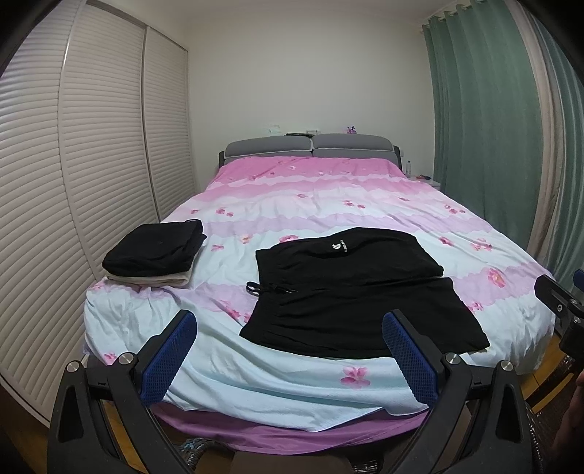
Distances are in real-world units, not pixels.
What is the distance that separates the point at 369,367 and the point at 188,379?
0.326m

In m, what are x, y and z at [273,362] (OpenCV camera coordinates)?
(-0.026, 0.192, 0.342)

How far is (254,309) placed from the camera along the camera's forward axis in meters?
0.483

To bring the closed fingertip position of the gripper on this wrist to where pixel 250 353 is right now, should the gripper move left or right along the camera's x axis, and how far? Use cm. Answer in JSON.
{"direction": "left", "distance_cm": 6.8}

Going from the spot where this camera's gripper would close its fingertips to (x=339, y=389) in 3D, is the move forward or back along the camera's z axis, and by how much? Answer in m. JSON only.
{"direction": "forward", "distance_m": 0.164}

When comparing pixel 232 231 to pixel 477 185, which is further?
pixel 477 185

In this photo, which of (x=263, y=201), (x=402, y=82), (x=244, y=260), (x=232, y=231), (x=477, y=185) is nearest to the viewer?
(x=244, y=260)

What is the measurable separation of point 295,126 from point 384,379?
2519mm

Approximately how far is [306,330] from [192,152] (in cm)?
267.0

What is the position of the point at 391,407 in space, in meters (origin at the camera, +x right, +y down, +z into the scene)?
(0.160, 0.249, 0.258)

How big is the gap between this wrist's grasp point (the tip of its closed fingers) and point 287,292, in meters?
0.418

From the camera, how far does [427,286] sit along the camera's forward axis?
1.698 ft

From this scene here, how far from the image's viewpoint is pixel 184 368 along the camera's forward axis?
35.8 centimetres

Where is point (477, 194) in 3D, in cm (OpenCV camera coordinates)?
(178.9, -51.3, 152.4)

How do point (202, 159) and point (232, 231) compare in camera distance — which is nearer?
point (232, 231)

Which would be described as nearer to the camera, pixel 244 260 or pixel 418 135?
pixel 244 260

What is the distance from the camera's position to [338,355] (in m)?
0.362

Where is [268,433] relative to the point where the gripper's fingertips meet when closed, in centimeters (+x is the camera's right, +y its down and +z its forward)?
(-3.3, 25.7, 13.2)

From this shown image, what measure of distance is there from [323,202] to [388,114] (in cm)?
199.5

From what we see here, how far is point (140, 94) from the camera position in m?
1.224

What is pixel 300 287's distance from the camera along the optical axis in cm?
55.9

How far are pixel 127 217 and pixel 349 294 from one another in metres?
1.616

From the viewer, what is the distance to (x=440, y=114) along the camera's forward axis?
1816 mm

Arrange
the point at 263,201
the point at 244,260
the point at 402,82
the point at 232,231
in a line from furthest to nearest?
the point at 402,82, the point at 263,201, the point at 232,231, the point at 244,260

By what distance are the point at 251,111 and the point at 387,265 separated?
2.379 m

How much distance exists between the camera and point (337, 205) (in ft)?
3.147

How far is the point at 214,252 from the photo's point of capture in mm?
723
